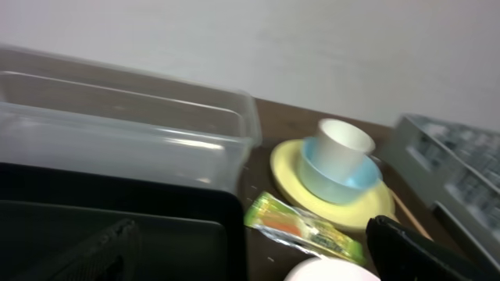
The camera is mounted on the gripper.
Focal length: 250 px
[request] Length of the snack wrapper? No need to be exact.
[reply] 144 millimeters
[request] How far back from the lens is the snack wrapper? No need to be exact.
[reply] 303 millimeters
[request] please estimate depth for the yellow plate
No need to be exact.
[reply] 343 millimeters
